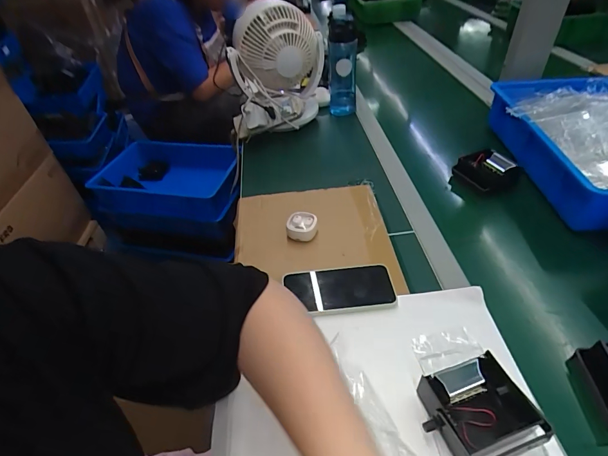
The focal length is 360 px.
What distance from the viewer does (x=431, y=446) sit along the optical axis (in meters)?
0.380

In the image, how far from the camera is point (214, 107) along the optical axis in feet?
4.835

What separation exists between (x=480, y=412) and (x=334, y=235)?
33.9 centimetres

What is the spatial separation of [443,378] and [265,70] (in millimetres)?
816

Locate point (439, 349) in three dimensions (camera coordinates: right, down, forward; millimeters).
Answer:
(168, 150, 453)

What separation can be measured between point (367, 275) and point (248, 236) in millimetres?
275

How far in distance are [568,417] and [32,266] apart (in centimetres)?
53.1

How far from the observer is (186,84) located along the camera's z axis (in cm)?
155.4

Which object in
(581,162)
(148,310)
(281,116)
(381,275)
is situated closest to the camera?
(148,310)

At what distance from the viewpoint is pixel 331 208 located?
678 mm

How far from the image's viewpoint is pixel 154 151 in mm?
1328

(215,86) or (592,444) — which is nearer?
(592,444)

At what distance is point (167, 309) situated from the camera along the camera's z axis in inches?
11.40

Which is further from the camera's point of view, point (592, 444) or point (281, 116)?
point (281, 116)

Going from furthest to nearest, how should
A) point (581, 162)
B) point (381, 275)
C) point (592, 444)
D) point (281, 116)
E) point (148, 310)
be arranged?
1. point (281, 116)
2. point (581, 162)
3. point (381, 275)
4. point (592, 444)
5. point (148, 310)

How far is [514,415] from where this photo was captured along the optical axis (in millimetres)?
371

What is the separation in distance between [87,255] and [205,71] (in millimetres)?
1492

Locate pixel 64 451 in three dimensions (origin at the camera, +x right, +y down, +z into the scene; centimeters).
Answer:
(-14.4, 13.4, 21.9)

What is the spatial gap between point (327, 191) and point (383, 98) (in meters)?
1.965

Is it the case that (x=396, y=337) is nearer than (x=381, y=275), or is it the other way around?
(x=396, y=337)

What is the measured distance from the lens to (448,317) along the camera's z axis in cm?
48.5

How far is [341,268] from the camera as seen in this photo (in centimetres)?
55.5

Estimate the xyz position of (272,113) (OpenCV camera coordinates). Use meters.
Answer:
(-0.077, -0.282, 0.894)
